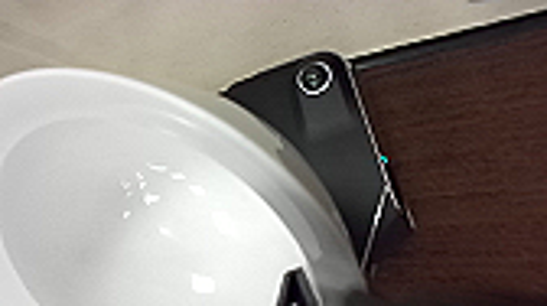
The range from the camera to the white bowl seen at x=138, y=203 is 174 millimetres.
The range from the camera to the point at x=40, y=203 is 165 millimetres.
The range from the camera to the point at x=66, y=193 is 167 millimetres.
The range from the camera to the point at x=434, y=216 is 627 millimetres.
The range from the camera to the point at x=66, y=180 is 165 millimetres.
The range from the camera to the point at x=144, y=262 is 175 millimetres.
